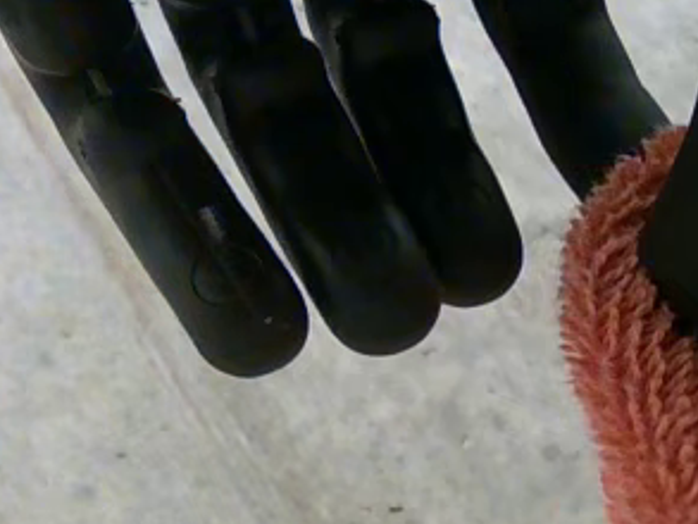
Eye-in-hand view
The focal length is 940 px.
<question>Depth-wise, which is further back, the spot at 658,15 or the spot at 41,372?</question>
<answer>the spot at 658,15</answer>
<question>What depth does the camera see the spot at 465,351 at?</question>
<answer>71.0 cm</answer>
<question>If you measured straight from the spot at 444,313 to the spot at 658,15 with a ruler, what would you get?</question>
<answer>42.9 cm</answer>
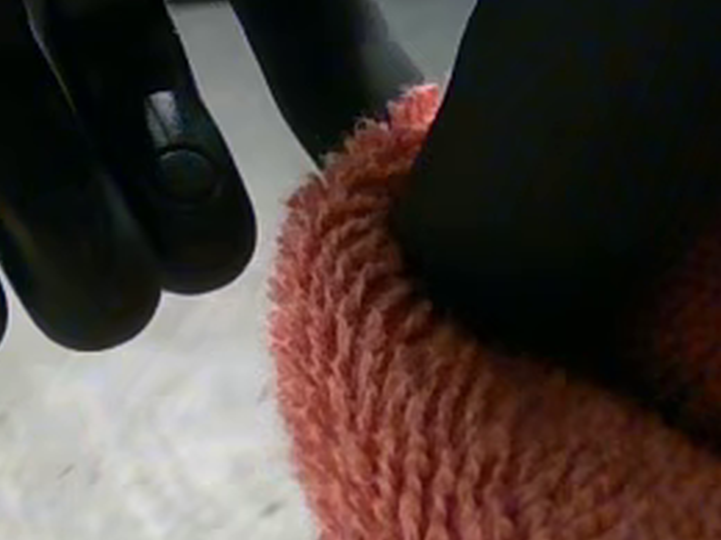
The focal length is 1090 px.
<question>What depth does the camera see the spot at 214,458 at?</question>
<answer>93.7 cm</answer>
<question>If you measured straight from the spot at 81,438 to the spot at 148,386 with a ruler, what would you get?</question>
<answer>9.0 cm</answer>
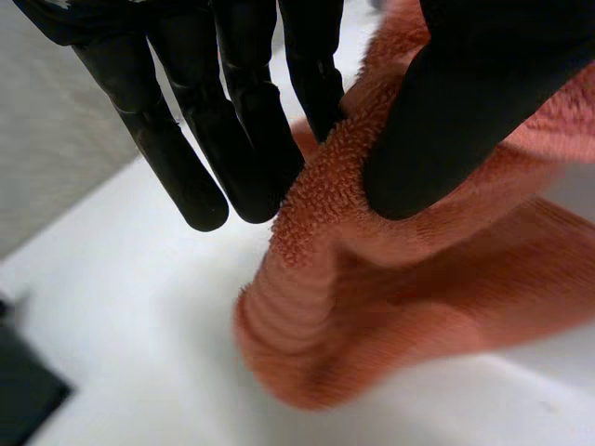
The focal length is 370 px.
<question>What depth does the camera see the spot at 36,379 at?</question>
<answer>22.0 cm</answer>
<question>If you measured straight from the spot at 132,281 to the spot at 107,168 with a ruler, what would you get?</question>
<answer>34.0 cm</answer>
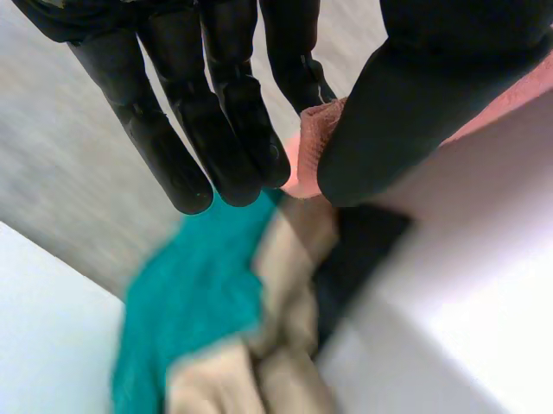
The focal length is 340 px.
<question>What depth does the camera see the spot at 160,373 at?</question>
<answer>26.4 cm</answer>
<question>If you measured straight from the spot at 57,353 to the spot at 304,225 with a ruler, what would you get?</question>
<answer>34.2 cm</answer>
